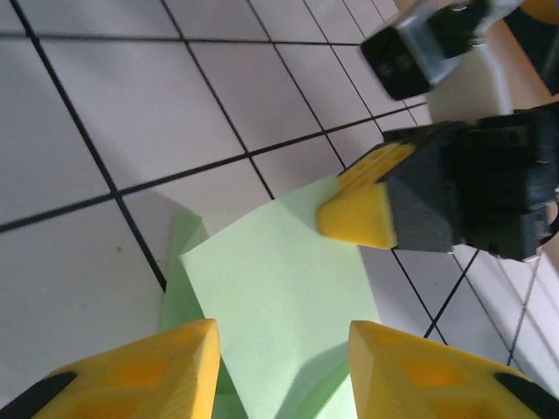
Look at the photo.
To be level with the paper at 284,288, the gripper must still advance 0.064 m.
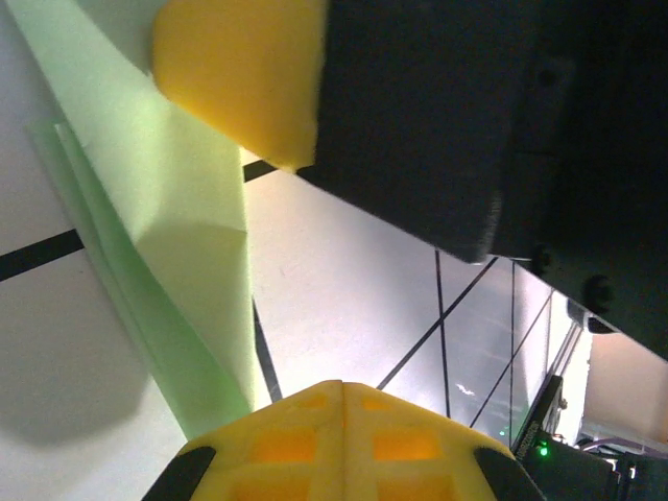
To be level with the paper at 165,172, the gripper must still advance 0.015 m.
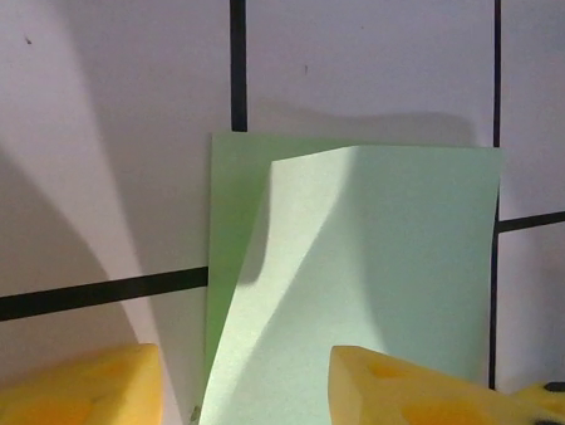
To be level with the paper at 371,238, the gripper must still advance 0.040 m.
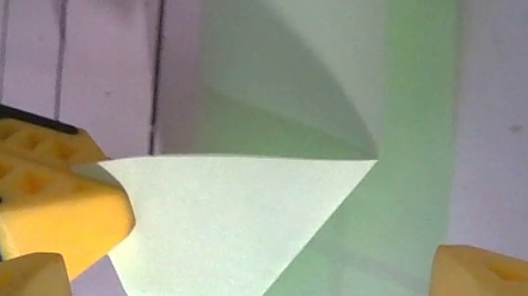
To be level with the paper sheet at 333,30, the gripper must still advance 0.079 m.
